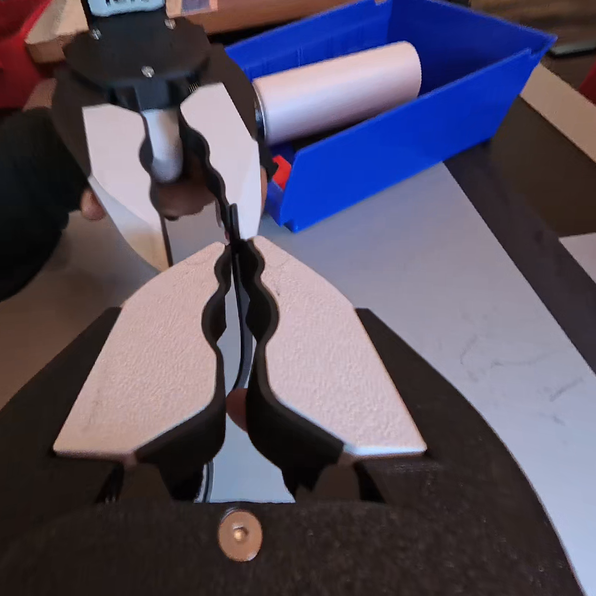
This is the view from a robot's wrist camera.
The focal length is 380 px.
Estimate the real-world distance between the spot at (143, 587) and the spot at (592, 543). Report lengths in centimeters. No need to be exact.
About 28 centimeters.
I'd like the distance from the camera to the spot at (271, 439). Report lengths in centimeters. No need to be exact.
About 7 centimeters.
If I'm looking through this camera, how far away is the spot at (219, 475)? Report lengths in centimeters. No need to be exact.
About 25 centimeters.
